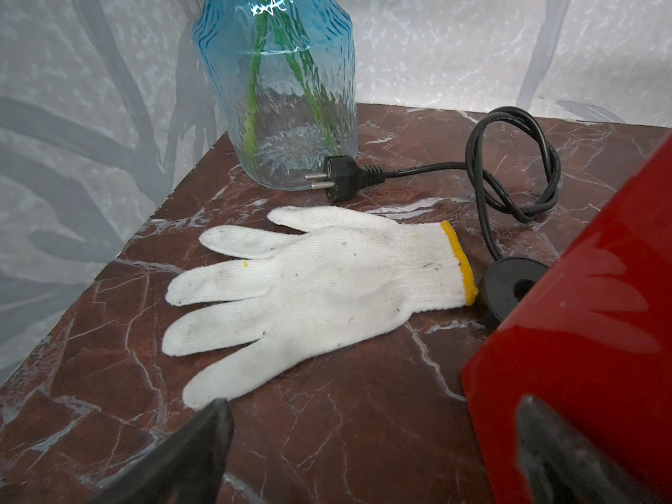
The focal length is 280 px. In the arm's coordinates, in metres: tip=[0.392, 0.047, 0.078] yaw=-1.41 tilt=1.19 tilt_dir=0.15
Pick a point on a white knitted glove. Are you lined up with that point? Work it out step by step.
White knitted glove: pixel (322, 285)
Where the gripper would land if it went straight down: (372, 450)
Error right in the image ~ -0.035 m
Error up in the image ~ 0.090 m
Image right, in the arm's axes = (cos(yaw), sin(yaw)) = (cos(-1.41), sin(-1.41)) = (0.160, -0.987)
Image up, in the arm's axes = (-sin(yaw), cos(yaw)) = (0.987, 0.160)
Move = error right * image right + error up * image up = -0.035 * (0.160, -0.987) + 0.090 * (0.987, 0.160) = (0.083, 0.049) m
Goal = tip + move = (0.392, 0.047) + (0.083, 0.049) = (0.475, 0.096) m
Distance to move = sqrt(0.083**2 + 0.049**2) = 0.096 m
Lined up (within 0.02 m)? 0.096 >= 0.02, so no
